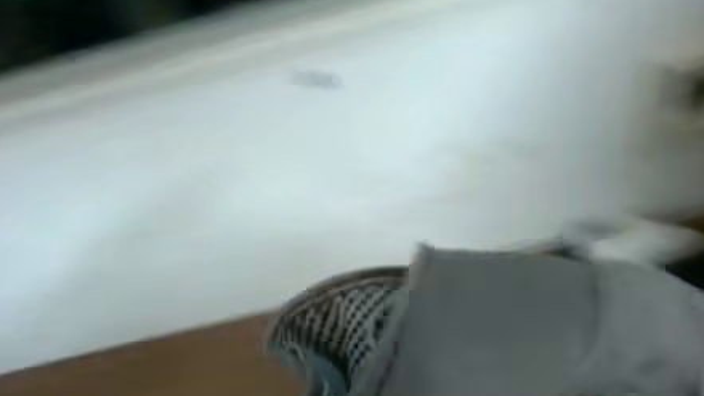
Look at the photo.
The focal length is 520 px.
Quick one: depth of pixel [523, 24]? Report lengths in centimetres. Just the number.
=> 49.0
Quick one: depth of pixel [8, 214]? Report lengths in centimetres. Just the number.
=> 55.3
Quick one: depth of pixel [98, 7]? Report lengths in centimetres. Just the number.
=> 54.0
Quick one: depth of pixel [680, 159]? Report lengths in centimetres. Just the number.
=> 64.3
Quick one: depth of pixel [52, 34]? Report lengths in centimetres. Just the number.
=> 54.8
